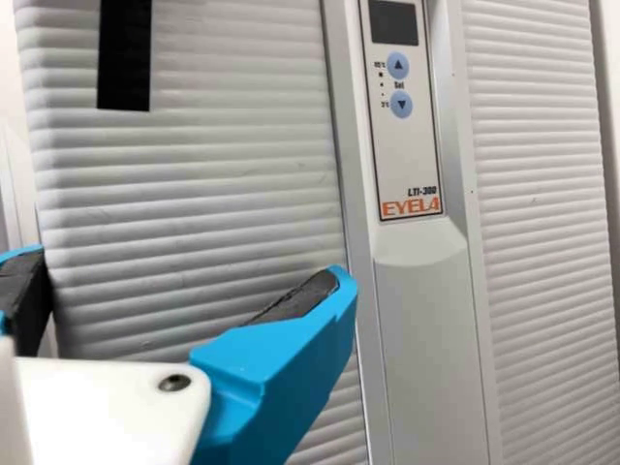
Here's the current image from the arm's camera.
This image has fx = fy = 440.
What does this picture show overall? A blue and white gripper is in front of a pale, ribbed EYELA appliance with a control panel.
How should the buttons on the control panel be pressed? Gently, one at a time
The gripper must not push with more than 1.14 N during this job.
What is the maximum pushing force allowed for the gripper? The maximum pushing force is 1.14 N.
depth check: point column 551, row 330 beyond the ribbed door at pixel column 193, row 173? Yes.
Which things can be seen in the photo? Ribbed appliance, control panel, arrow buttons, dark display, black strip, gripper
